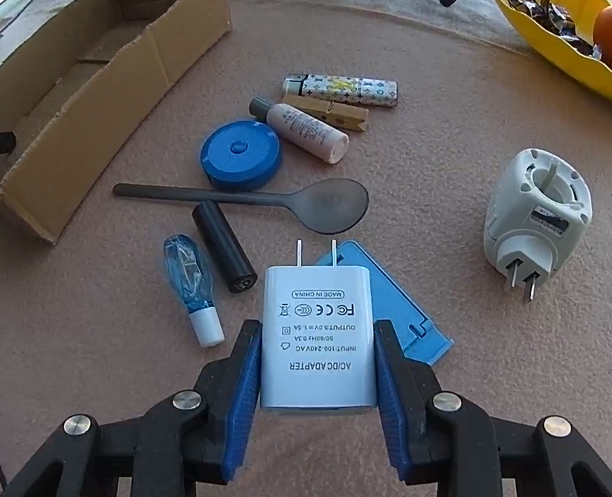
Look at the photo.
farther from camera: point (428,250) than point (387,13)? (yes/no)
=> no
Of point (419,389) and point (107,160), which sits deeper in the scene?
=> point (107,160)
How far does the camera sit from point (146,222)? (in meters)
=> 0.211 meters
